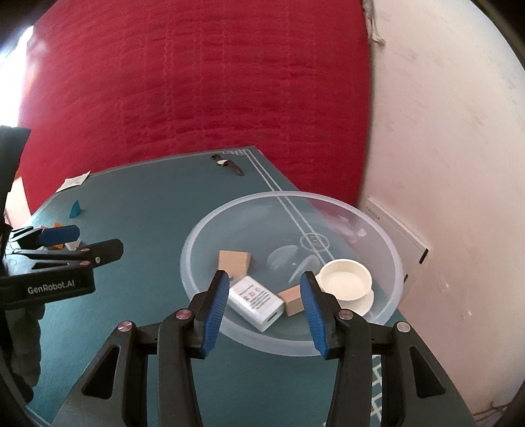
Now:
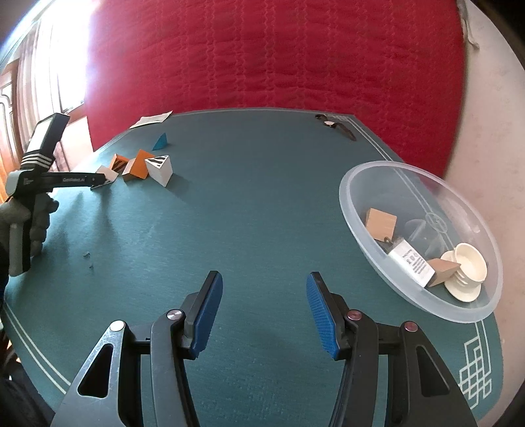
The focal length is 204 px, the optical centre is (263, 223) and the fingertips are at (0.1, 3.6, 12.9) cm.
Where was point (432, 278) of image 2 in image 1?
[282, 310]
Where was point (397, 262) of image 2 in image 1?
[231, 302]
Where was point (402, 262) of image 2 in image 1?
[237, 300]
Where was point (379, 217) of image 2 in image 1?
[230, 257]
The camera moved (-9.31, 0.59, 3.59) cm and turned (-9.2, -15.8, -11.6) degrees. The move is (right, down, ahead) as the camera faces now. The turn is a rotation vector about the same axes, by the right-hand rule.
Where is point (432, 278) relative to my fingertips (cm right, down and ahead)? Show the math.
In image 1: (282, 310)
Lens distortion: too large to triangulate
Depth ≈ 12.2 cm
Right of the camera ≈ 14.4 cm
Down from the camera ≈ 4.7 cm
Offset = (right, down, depth) − fingertips = (14.4, 4.7, 12.2) − (0.1, 3.6, 12.9) = (14.3, 1.1, -0.7) cm
If I closed now, would that point be between the fingertips? no
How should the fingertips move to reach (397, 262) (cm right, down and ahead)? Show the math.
In image 1: (231, 302)
Lens distortion: too large to triangulate
Depth ≈ 13.1 cm
Right of the camera ≈ 10.5 cm
Down from the camera ≈ 3.1 cm
Offset = (right, down, depth) − fingertips = (10.5, 3.1, 13.1) − (0.1, 3.6, 12.9) = (10.4, -0.5, 0.2) cm
If I closed now, would that point be between the fingertips? no
